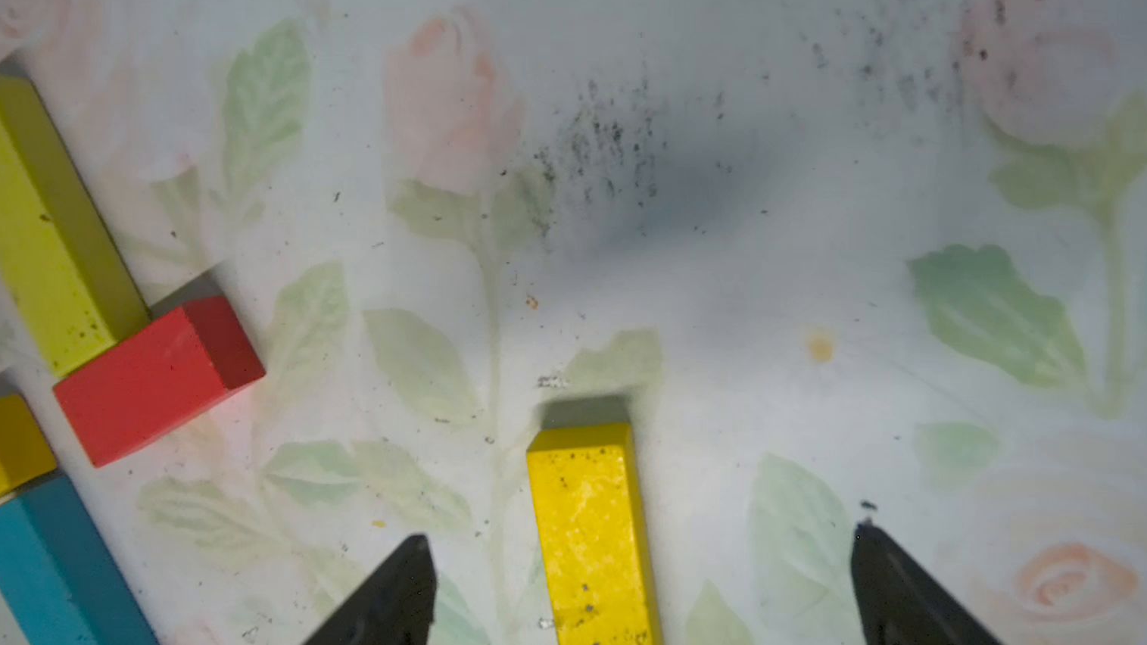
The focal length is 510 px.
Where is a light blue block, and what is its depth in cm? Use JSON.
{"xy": [40, 544], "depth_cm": 17.8}
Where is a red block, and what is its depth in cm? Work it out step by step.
Location: (161, 378)
Opposite edges: (72, 427), (242, 330)
Apparent size = sqrt((242 - 72)^2 + (427 - 330)^2) = 196 px
Actual size: about 6.5 cm
Distance from the camera = focal length * actual size / apparent size = 510 * 6.5 / 196 = 16.9 cm
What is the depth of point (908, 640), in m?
0.075
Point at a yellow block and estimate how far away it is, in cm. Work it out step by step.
Location: (580, 462)
Opposite edges: (546, 573), (649, 557)
Apparent size = sqrt((649 - 546)^2 + (573 - 557)^2) = 104 px
Actual size: about 3.1 cm
Distance from the camera = focal length * actual size / apparent size = 510 * 3.1 / 104 = 15.2 cm
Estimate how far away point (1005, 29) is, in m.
0.132
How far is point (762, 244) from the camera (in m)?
0.146
